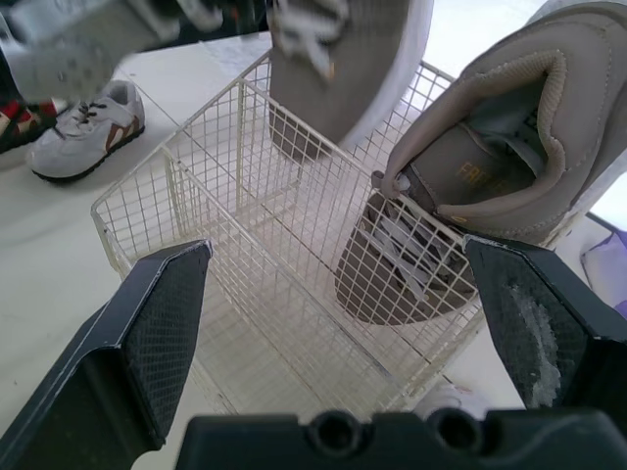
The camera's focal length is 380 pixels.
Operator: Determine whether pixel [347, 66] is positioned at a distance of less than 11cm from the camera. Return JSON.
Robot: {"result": false}
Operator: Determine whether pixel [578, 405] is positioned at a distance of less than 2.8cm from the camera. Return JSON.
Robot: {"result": false}
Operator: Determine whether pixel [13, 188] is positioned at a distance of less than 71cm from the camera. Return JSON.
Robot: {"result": true}
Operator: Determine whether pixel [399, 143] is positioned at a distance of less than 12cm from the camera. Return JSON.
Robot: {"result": false}
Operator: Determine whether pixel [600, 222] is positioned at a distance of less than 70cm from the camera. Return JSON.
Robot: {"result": true}
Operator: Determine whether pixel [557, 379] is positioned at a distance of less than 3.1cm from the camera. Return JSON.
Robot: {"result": false}
